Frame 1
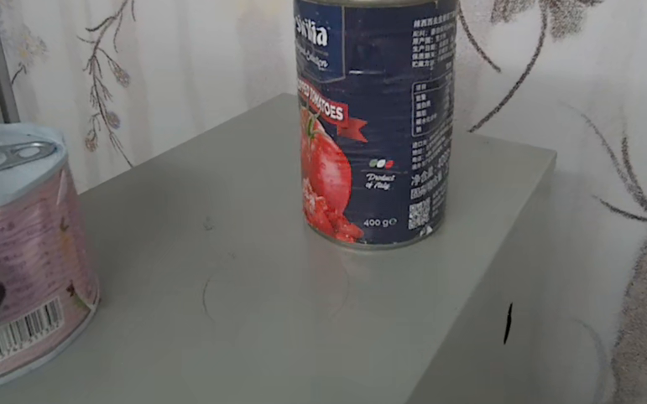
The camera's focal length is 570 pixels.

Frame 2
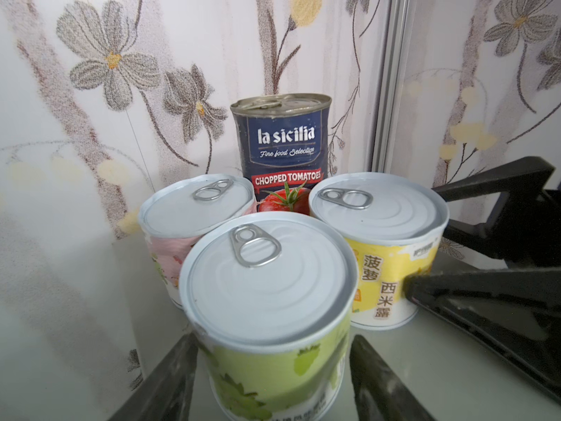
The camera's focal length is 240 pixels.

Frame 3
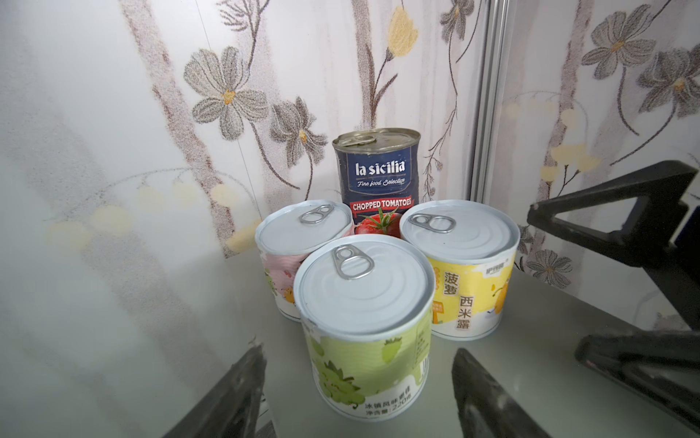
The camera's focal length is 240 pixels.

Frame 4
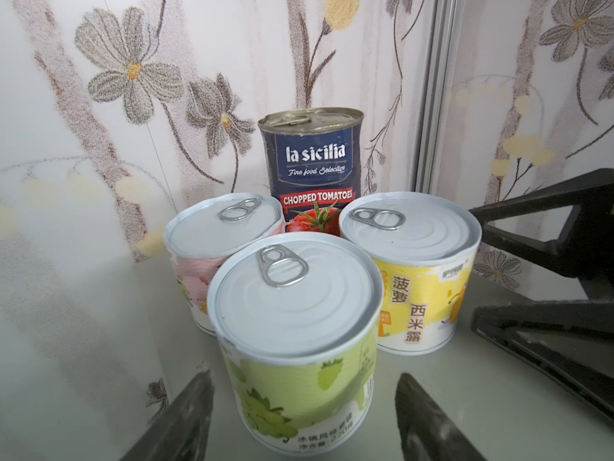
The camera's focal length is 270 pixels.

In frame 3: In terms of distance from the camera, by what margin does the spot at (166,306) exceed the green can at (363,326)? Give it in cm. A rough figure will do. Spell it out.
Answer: twenty-three centimetres
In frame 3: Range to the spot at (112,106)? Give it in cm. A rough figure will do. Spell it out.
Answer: twenty-six centimetres
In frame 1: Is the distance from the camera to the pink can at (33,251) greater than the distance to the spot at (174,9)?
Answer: no
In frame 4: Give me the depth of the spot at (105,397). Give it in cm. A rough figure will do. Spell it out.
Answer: thirty-seven centimetres
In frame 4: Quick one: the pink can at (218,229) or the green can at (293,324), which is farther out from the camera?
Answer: the pink can
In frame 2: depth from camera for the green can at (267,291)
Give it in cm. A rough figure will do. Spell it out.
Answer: nine centimetres
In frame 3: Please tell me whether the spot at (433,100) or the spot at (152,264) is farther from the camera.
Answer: the spot at (433,100)
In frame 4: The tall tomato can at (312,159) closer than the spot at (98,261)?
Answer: yes
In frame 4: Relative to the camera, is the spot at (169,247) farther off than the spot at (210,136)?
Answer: no
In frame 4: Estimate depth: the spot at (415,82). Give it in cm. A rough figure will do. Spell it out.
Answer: sixty-one centimetres
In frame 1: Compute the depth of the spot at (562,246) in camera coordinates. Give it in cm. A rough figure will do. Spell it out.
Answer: forty-nine centimetres
